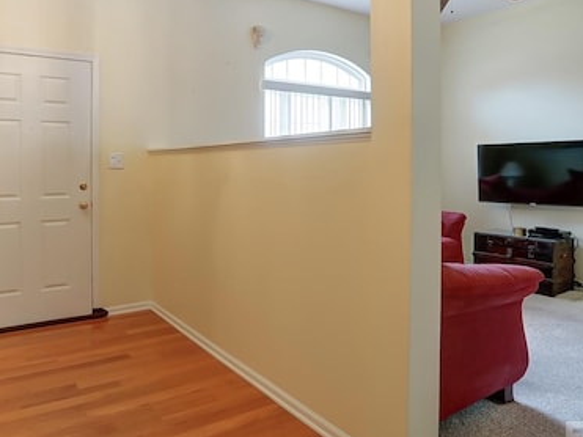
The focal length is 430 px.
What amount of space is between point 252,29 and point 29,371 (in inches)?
134

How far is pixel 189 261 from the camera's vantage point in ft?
9.91

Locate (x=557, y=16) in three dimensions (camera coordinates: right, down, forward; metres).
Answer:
(2.62, -2.06, 4.67)

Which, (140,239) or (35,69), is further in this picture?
(140,239)

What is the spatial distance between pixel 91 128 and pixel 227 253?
1.56 m

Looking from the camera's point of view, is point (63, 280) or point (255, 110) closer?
point (63, 280)

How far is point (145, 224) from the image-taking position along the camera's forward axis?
351 cm

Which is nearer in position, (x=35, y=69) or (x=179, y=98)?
(x=35, y=69)

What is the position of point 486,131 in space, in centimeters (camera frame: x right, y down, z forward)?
(218, -103, 531)

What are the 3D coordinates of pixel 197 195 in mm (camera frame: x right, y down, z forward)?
(-649, -157, 2869)

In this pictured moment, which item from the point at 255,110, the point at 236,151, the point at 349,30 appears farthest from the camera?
the point at 349,30

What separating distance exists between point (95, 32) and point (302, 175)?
227 centimetres

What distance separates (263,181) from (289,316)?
0.69 m

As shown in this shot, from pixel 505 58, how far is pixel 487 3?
63 cm

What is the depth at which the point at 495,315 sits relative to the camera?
2209mm

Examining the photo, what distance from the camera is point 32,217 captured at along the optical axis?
9.72 feet

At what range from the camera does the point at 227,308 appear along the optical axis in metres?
2.65

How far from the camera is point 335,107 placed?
5.11 meters

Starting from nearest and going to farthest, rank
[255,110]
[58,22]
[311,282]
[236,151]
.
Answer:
[311,282] → [236,151] → [58,22] → [255,110]

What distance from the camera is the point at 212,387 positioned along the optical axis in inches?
92.3

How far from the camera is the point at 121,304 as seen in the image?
11.2 feet

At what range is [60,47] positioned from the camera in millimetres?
2941

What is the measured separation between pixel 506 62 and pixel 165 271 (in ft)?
14.1
